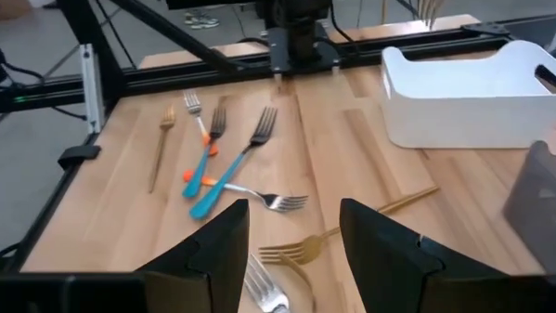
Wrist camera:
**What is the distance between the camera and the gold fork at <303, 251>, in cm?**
About 30.0 cm from the camera.

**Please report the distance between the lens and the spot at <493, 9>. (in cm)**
Approximately 278.2 cm.

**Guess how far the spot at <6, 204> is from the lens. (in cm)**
About 155.8 cm from the camera.

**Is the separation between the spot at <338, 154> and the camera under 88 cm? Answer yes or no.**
Yes

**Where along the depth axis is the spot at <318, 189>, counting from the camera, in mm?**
The depth is 360 mm.

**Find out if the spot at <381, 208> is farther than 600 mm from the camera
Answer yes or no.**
No

